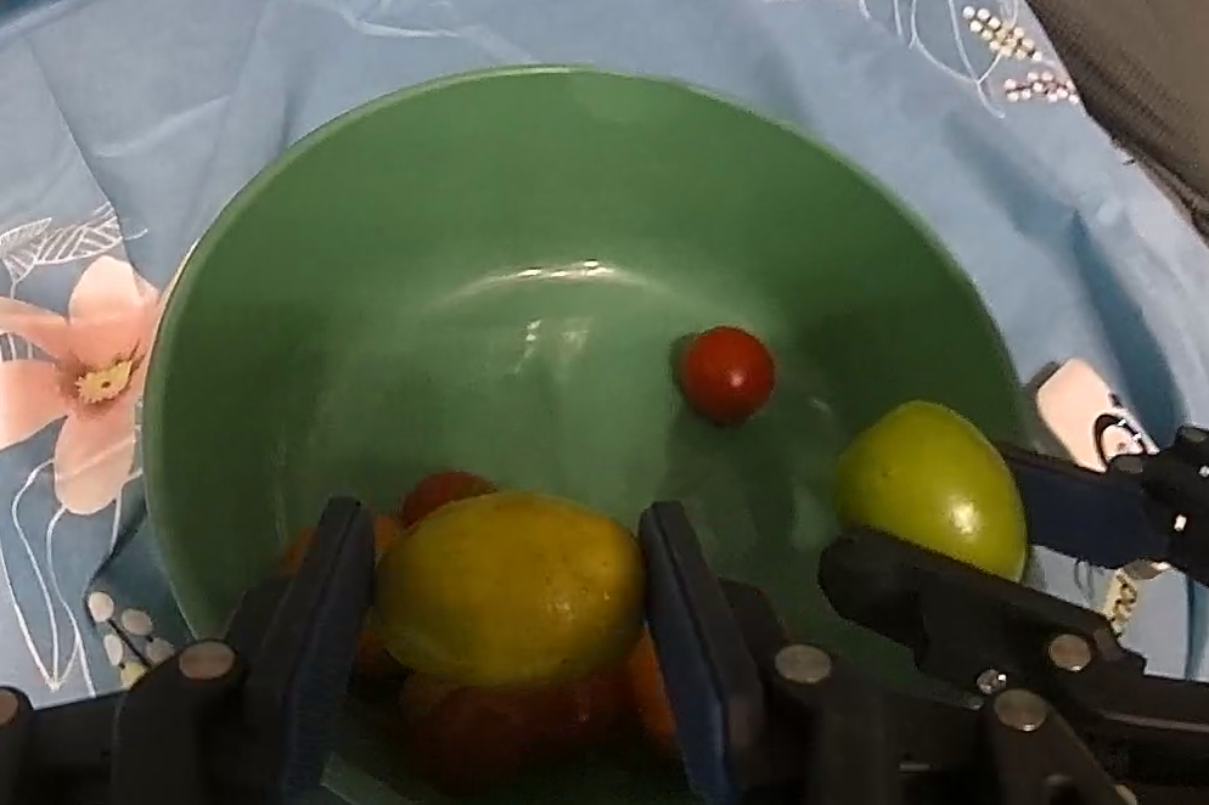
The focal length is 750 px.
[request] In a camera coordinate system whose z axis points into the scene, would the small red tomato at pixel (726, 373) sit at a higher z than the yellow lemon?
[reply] Yes
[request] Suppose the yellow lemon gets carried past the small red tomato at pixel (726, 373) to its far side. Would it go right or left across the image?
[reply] Right
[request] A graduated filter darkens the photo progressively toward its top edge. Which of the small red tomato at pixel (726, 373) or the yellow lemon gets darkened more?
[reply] The small red tomato
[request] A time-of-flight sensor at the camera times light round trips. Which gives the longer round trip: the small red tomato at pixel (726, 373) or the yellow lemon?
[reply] The small red tomato
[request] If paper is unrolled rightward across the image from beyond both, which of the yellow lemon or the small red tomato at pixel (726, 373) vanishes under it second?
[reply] The small red tomato
